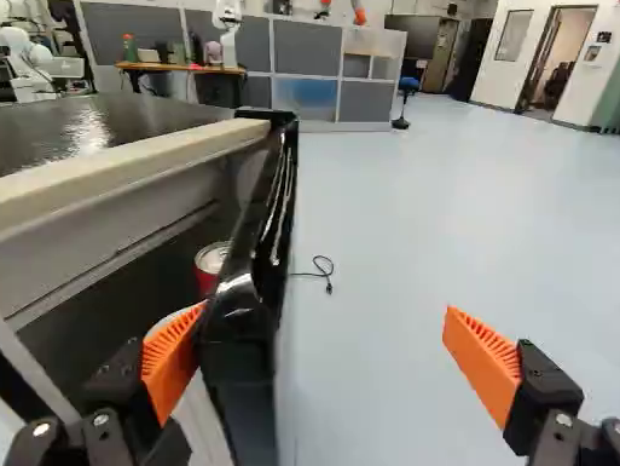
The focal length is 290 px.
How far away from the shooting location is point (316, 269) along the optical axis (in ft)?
4.647

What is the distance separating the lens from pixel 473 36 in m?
7.568

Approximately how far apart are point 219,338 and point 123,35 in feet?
11.075

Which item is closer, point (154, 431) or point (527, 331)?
point (154, 431)

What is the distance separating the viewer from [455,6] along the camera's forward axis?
7871 mm

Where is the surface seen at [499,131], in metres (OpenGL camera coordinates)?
(3.352, 1.790, -4.896)

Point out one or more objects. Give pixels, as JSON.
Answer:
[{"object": "red can", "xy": [210, 262]}]

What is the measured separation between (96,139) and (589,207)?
10.920 feet

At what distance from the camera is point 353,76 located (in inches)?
149.83

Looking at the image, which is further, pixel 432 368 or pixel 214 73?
pixel 214 73

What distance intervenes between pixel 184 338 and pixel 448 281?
150.1 centimetres

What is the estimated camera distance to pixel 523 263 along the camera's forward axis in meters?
1.585

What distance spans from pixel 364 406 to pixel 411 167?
2.578 m

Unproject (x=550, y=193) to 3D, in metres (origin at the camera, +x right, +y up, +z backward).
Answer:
(2.285, 0.381, -2.563)

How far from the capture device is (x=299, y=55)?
3.464m

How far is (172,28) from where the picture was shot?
9.016 feet

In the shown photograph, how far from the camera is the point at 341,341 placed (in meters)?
1.045

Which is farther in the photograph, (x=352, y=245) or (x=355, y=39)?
(x=355, y=39)
